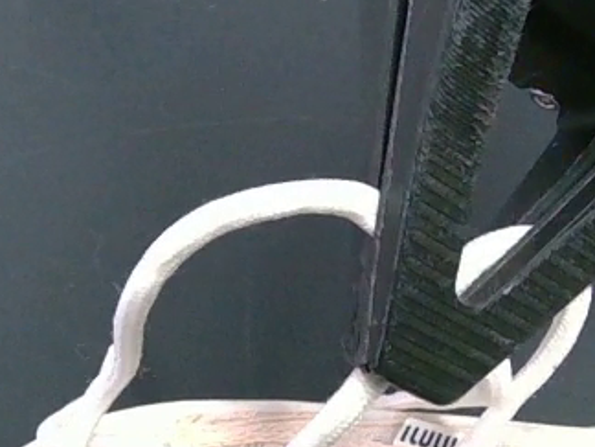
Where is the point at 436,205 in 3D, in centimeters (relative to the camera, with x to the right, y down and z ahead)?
(1.8, -0.2, 9.5)

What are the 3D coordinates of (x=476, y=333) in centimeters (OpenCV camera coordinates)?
(2.5, 1.6, 10.1)

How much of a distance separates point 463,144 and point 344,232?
0.641ft

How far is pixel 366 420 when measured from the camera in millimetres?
179

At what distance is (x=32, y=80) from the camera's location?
0.437m

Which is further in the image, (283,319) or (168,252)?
(283,319)

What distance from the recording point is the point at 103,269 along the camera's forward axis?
31.0cm

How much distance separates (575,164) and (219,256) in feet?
0.640

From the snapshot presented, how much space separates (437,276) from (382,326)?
0.034ft

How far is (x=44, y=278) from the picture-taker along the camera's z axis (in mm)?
317

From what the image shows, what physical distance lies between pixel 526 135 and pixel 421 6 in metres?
0.216

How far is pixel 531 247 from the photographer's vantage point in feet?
0.350

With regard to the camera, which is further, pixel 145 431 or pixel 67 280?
pixel 67 280

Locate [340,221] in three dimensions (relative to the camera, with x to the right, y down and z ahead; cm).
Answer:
(1.8, 0.0, 29.4)

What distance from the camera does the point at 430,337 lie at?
100 mm

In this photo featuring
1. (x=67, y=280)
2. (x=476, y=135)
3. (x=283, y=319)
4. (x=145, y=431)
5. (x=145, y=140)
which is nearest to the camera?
(x=476, y=135)

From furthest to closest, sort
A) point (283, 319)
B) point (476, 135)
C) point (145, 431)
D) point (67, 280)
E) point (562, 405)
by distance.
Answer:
point (67, 280), point (283, 319), point (562, 405), point (145, 431), point (476, 135)

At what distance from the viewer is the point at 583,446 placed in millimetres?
153

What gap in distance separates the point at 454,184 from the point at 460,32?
1.9cm

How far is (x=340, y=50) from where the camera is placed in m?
0.376

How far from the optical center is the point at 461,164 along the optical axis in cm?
9.4

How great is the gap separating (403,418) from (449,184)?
0.317 ft
